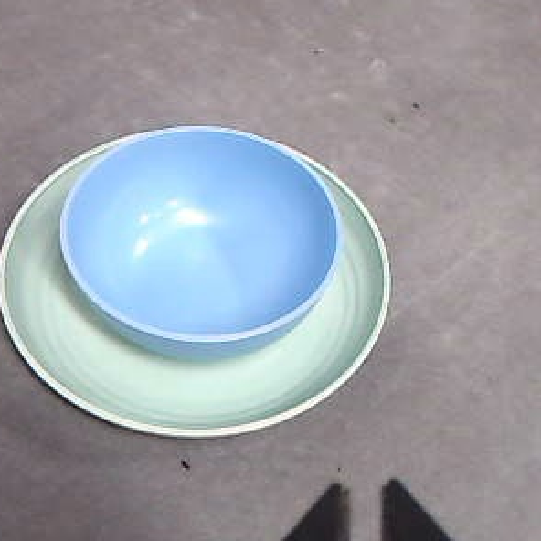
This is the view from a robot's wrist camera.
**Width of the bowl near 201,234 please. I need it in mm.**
I'd say 136 mm.

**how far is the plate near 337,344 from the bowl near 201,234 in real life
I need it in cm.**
Just about 10.3 cm.

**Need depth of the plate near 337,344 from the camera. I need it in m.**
Looks like 0.435 m.

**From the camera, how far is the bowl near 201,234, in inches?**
Roughly 18.4 in from the viewpoint.

